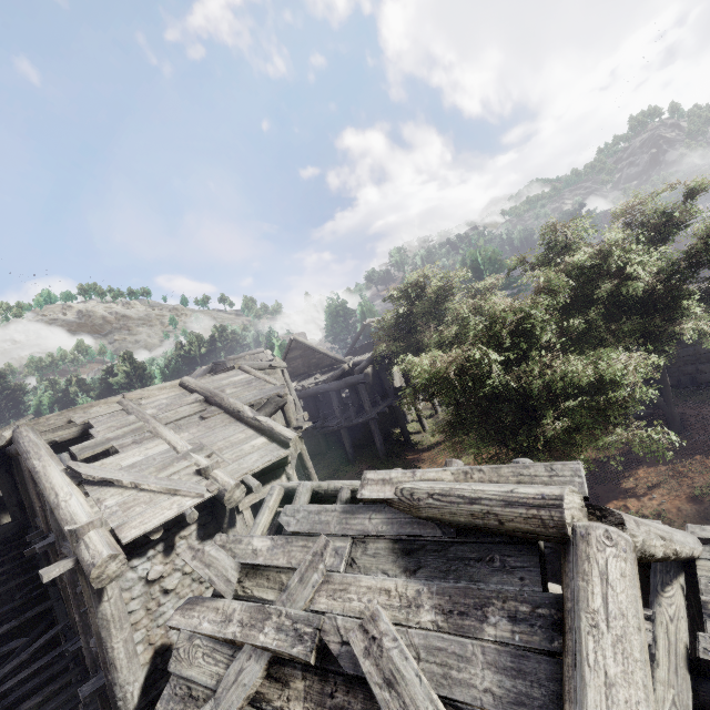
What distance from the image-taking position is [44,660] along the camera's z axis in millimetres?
9633

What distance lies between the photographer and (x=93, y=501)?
24.9 feet

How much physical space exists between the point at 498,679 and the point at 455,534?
112cm

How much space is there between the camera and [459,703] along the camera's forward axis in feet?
8.54

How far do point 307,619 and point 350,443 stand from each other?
18487 millimetres

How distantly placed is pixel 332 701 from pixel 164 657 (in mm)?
6126

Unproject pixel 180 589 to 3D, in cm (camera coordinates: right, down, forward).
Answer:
(-372, 499, 755)

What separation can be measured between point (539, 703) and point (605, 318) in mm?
12738

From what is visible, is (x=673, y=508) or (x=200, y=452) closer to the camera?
(x=200, y=452)

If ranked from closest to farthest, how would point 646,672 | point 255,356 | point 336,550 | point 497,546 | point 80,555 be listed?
1. point 646,672
2. point 497,546
3. point 336,550
4. point 80,555
5. point 255,356

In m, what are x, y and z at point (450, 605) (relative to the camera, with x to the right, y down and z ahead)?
(0.84, 2.18, 3.09)

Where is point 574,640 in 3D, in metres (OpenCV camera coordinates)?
(1.44, 1.88, 2.33)

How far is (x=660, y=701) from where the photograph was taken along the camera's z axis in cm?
399

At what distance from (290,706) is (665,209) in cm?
1531

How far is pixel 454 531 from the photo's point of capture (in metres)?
3.55

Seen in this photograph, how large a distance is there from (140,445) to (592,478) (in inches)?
567

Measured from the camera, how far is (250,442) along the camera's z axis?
10.0 m

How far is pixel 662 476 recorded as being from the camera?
11172 millimetres

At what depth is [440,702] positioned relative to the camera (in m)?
2.62

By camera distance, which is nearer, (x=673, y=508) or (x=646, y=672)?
(x=646, y=672)

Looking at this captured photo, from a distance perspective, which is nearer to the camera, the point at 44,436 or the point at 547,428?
the point at 547,428

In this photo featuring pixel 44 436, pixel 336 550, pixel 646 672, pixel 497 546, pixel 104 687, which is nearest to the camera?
pixel 646 672

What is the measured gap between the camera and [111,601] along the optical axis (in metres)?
6.59
